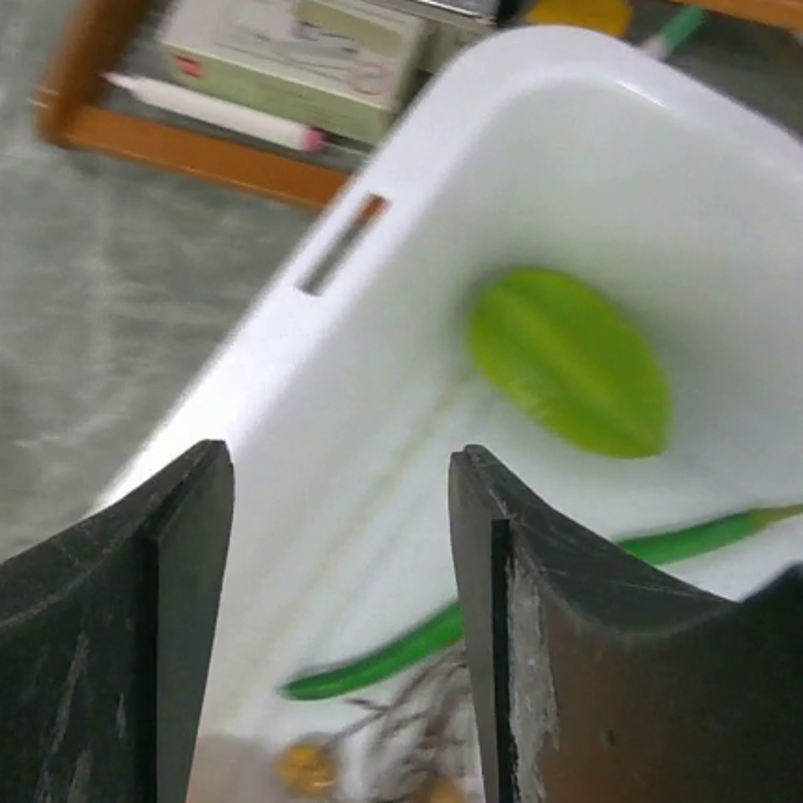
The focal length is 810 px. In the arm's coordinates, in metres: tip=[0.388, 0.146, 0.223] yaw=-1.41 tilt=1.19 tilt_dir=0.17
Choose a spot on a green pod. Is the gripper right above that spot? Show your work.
Green pod: pixel (691, 540)
Spot straight below the gripper: (365, 555)
Error right in the image ≈ 0.139 m
Error up in the image ≈ 0.006 m
Image right, in the arm's axes = (cos(yaw), sin(yaw)) = (cos(-1.41), sin(-1.41)) = (0.160, -0.987)
Image up, in the arm's axes = (-sin(yaw), cos(yaw)) = (0.987, 0.160)
Move = error right * image right + error up * image up = 0.139 * (0.160, -0.987) + 0.006 * (0.987, 0.160) = (0.028, -0.136) m
Target = tip + move = (0.388, 0.146) + (0.028, -0.136) = (0.416, 0.010) m
Length of the move = sqrt(0.028^2 + (-0.136)^2) = 0.139 m
Lined up (within 0.02 m)? 0.139 >= 0.02, so no
